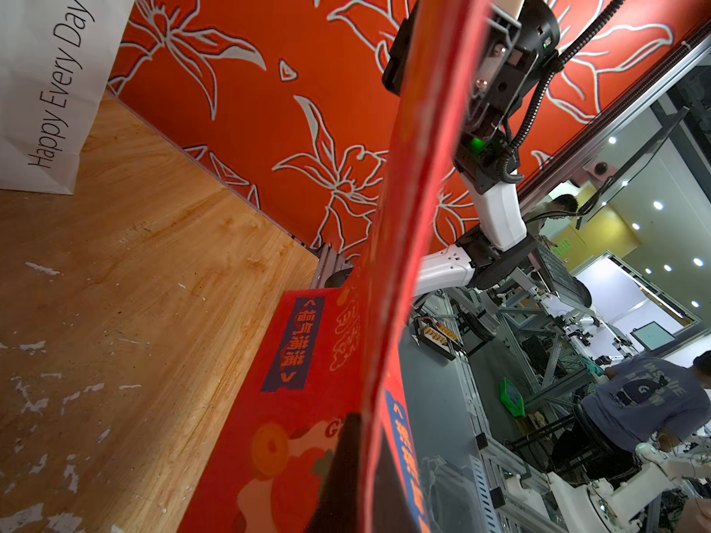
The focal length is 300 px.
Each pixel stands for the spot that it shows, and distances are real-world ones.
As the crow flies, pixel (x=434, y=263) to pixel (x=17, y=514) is 0.525 m.
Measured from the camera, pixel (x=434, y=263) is 0.534 m away.
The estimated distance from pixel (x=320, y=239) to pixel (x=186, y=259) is 0.391 m.
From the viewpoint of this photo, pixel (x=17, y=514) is 0.230 m away.
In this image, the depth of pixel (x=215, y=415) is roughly 0.362 m.
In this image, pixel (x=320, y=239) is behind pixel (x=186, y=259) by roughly 0.348 m.
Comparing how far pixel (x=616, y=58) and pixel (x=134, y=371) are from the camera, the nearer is pixel (x=134, y=371).
